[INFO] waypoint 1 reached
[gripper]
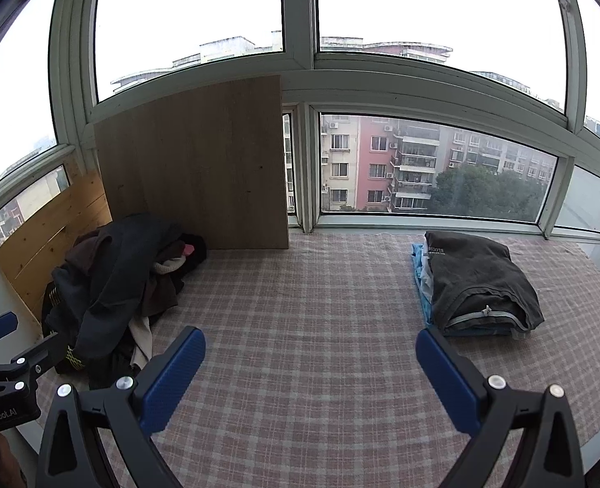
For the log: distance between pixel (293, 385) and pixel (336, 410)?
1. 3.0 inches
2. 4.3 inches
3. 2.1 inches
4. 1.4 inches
1
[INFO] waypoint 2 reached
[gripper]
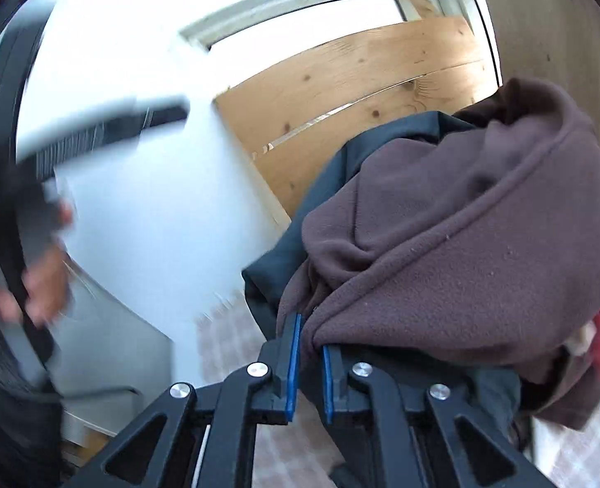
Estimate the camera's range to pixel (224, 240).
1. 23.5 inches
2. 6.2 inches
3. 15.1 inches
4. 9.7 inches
3
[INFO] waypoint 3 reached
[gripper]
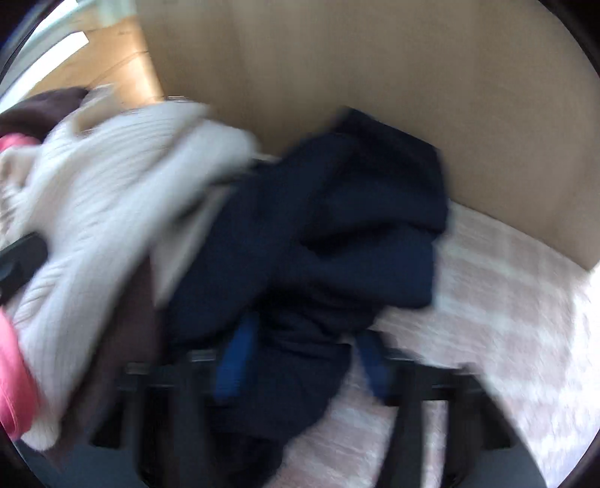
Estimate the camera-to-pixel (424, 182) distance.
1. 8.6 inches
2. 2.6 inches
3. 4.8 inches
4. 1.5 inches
3
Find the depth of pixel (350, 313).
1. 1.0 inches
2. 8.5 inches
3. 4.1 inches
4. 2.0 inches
3
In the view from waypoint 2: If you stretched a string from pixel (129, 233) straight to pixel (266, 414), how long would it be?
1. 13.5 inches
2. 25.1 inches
1
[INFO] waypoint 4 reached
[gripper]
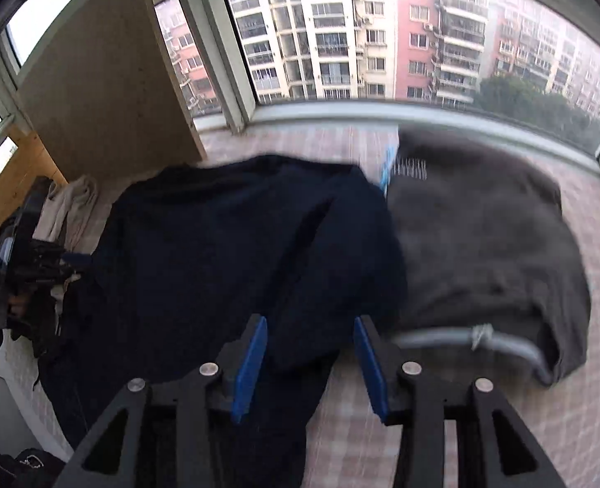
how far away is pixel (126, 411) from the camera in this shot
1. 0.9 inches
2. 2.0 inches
2
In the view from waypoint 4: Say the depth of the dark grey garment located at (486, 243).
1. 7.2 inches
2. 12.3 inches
1
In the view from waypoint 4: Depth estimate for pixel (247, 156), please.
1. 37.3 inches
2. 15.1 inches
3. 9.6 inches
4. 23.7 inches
2
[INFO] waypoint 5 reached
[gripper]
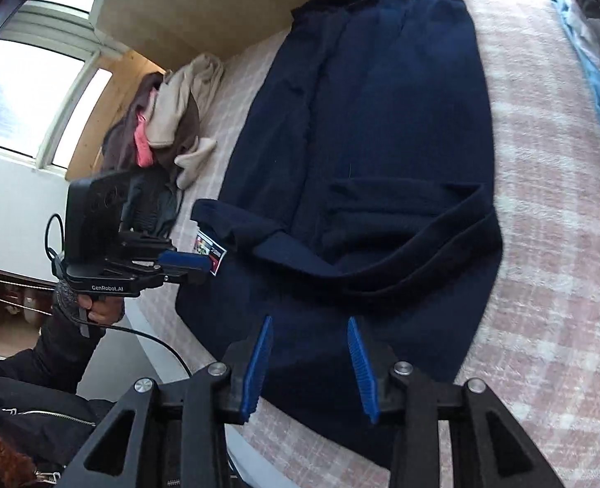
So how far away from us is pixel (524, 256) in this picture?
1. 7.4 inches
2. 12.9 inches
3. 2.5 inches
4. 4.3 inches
4
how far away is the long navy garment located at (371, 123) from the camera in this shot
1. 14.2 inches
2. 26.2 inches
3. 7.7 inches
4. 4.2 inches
3
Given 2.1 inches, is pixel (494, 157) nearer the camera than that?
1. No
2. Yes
1
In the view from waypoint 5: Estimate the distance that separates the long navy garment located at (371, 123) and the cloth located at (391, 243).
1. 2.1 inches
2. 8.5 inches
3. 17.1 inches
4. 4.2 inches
4
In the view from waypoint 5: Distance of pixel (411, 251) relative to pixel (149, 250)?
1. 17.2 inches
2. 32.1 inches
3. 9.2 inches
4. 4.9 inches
3
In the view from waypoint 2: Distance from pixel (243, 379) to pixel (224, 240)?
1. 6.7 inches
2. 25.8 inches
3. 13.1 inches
3
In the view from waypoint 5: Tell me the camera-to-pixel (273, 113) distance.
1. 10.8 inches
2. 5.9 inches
1
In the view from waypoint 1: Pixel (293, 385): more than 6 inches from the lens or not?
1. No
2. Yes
2
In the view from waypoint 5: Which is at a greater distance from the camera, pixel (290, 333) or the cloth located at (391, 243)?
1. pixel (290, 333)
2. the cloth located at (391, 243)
1
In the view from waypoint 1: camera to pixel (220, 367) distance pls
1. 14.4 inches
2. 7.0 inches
1
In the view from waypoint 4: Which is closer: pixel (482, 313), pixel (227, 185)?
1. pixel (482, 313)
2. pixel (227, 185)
1
